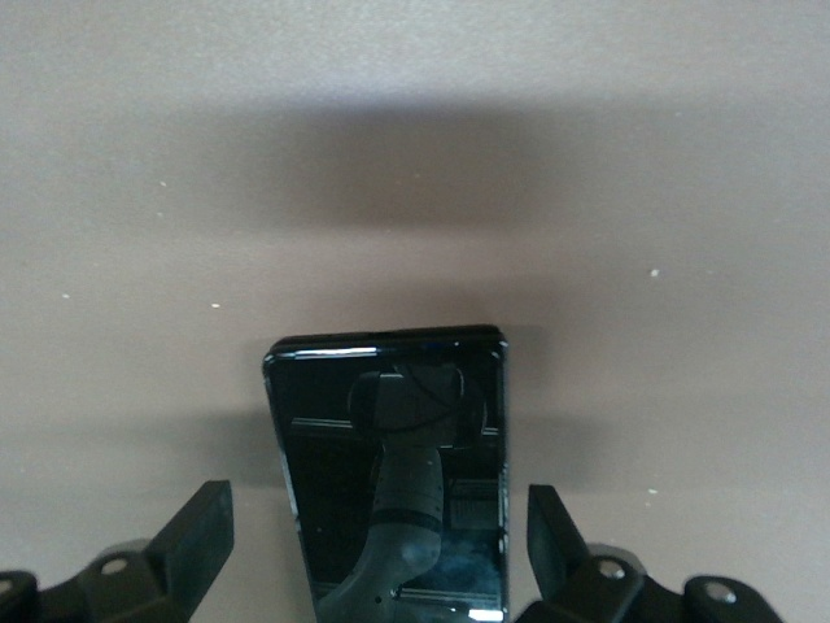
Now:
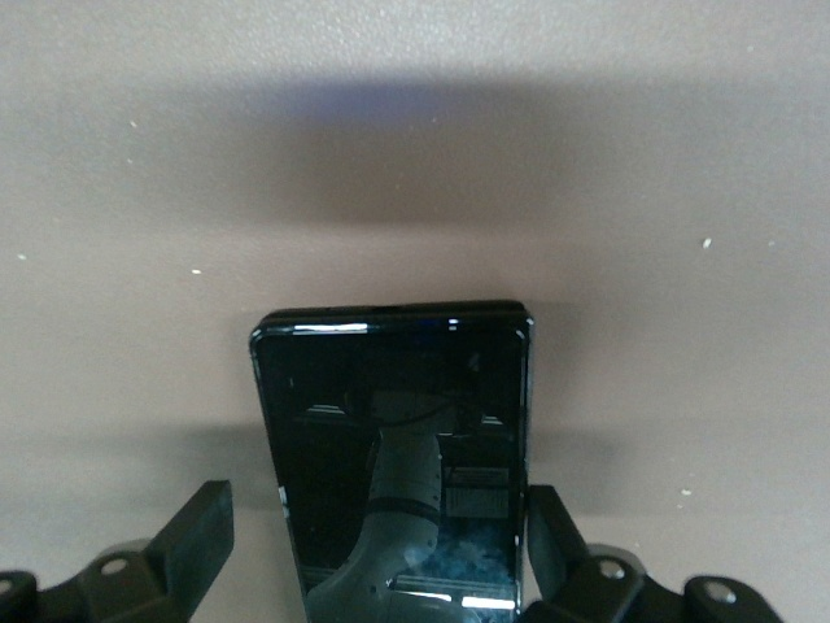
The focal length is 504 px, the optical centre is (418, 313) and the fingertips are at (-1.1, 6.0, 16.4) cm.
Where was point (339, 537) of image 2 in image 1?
[345, 538]
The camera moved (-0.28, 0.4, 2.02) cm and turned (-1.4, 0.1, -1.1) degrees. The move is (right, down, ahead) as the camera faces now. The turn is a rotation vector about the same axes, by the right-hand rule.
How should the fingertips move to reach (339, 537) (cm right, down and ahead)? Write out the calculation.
Same point in image 1: (345, 538)
Lens distortion: small, but there's too little parallax to triangulate reliably
Depth ~ 14.7 cm
Right of the camera = (x - centre x) * depth / focal length = (339 - 418) * 14.7 / 504 = -2.3 cm
Down from the camera = (y - centre y) * depth / focal length = (537 - 313) * 14.7 / 504 = 6.5 cm
From the fingertips = (right, down, depth) - fingertips = (-2.3, 6.5, 14.7) - (-1.1, 6.0, 16.4) = (-1.2, 0.5, -1.7) cm
Between the fingers? yes
